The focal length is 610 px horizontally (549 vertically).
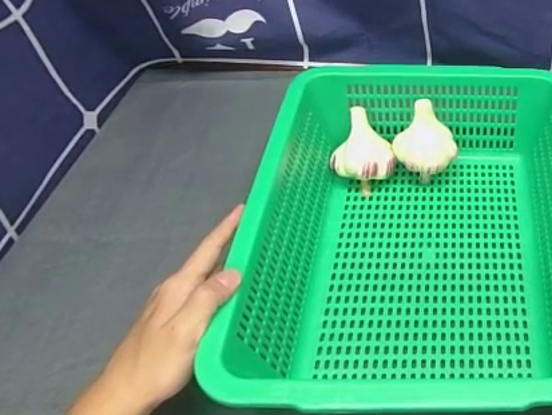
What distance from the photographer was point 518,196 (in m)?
0.565

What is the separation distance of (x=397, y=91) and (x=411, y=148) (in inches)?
2.68

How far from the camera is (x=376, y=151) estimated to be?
581 mm

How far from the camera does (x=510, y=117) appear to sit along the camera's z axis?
0.574 metres

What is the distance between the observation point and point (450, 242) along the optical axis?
55.5cm

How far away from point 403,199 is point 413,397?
263 mm

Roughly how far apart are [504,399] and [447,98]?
33.5 cm

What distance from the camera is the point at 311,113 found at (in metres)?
0.590

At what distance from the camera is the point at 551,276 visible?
0.476 m

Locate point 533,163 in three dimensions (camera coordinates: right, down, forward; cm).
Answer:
(23.9, -4.2, 55.5)

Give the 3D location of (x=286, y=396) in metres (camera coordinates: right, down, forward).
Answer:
(0.008, 0.120, 0.391)

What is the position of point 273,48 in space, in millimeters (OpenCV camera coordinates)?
(-6, -210, 757)

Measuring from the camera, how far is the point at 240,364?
1.402 ft

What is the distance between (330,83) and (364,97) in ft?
0.119

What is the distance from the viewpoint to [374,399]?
0.377m

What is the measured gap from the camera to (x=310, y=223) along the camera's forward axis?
565 mm
